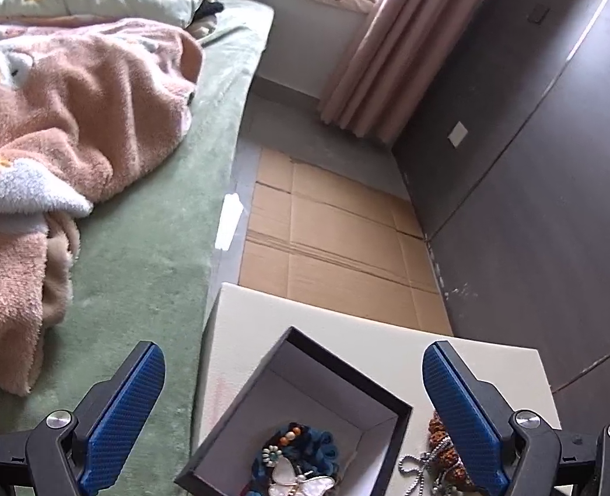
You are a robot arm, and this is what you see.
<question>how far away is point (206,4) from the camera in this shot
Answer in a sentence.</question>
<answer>In this image, the depth of point (206,4) is roughly 66 centimeters.</answer>
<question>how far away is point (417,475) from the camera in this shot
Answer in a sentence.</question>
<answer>In this image, the depth of point (417,475) is roughly 24 centimeters.</answer>
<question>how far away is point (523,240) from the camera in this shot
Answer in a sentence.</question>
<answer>In this image, the depth of point (523,240) is roughly 87 centimeters.</answer>
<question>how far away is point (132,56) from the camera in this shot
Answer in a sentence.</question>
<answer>In this image, the depth of point (132,56) is roughly 32 centimeters.</answer>
